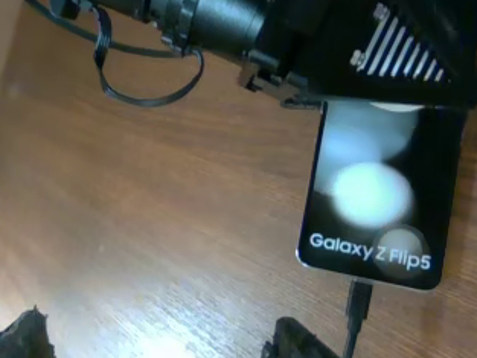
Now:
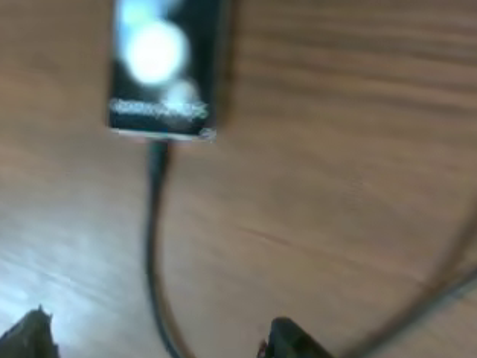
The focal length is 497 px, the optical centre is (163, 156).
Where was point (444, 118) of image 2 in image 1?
out of view
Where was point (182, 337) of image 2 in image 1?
out of view
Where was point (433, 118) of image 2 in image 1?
out of view
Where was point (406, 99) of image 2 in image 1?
out of view
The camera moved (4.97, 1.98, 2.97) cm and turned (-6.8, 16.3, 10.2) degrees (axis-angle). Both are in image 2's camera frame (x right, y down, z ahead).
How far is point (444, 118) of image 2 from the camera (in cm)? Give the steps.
Same point in image 1: out of view, so can't triangulate
Estimated depth: about 19.2 cm
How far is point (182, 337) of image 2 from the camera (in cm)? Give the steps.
Same point in image 1: out of view, so can't triangulate
Estimated depth: about 26.0 cm
